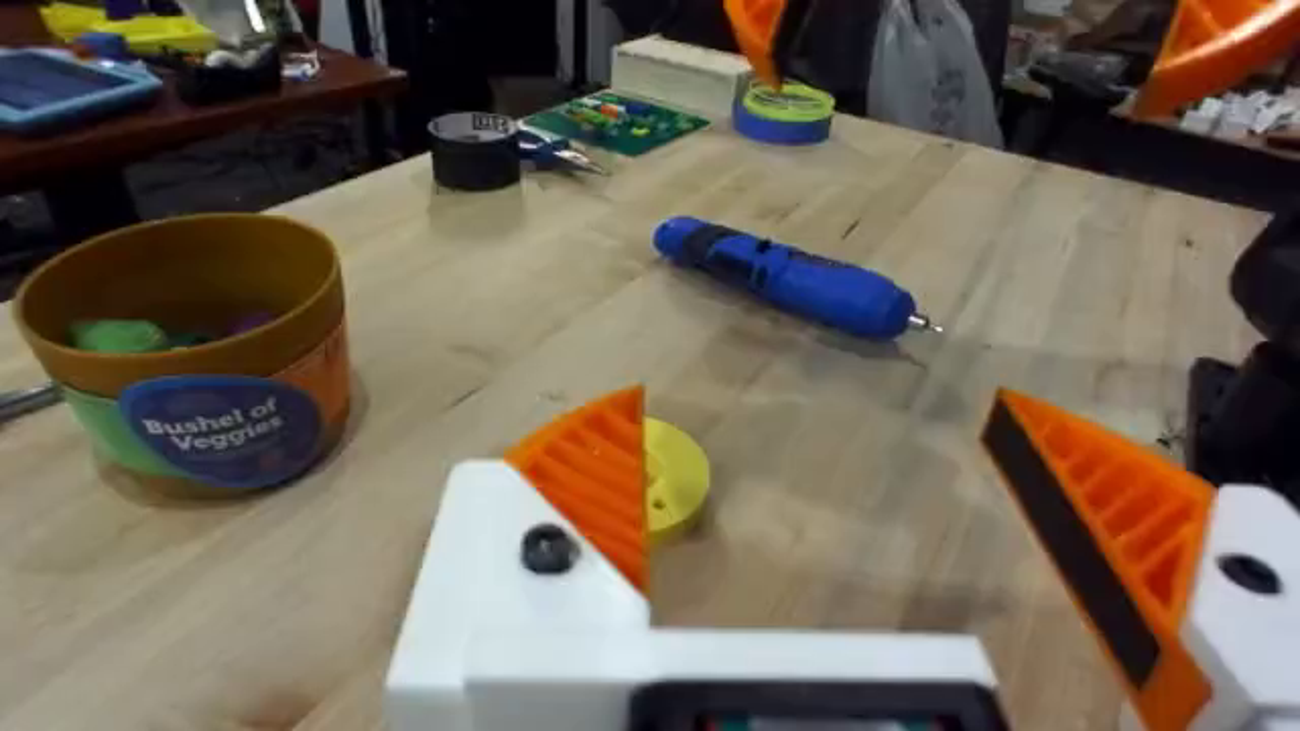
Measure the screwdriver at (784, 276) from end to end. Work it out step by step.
Actual span ≈ 23.1 cm
Edges: (654, 233), (941, 329)
Apparent span = sqrt((941 - 654)^2 + (329 - 233)^2) = 303 px
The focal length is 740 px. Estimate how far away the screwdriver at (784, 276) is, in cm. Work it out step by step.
Distance from the camera = focal length * actual span / apparent span = 740 * 23.1 / 303 = 56.4 cm
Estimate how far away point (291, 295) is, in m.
0.436
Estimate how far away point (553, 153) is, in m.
0.764
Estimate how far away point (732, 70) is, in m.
0.948
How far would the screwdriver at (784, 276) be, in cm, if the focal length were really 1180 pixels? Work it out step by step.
Distance from the camera = focal length * actual span / apparent span = 1180 * 23.1 / 303 = 90.0 cm
